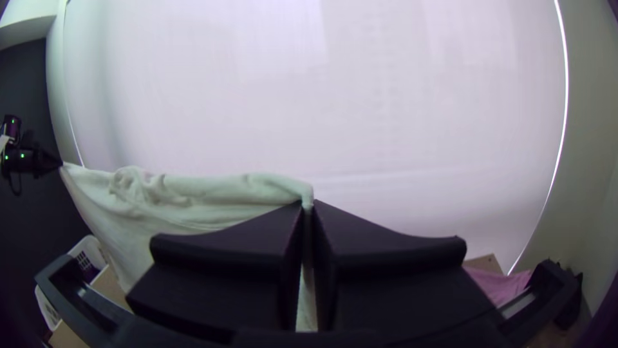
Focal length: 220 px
camera range to the surface at (434, 158) (millimeters) = 406
sensor-to-surface at (192, 109) distance (millimeters) = 453
straight-line distance the surface at (335, 117) to the surface at (145, 117) (millimeters) = 507
farther from lens, the surface at (452, 263) or the surface at (469, 75) = surface at (469, 75)
the surface at (145, 117) camera range (millimeters) = 485
the surface at (413, 173) depth value (millimeters) = 424
camera-to-surface at (335, 117) distance (millimeters) = 412
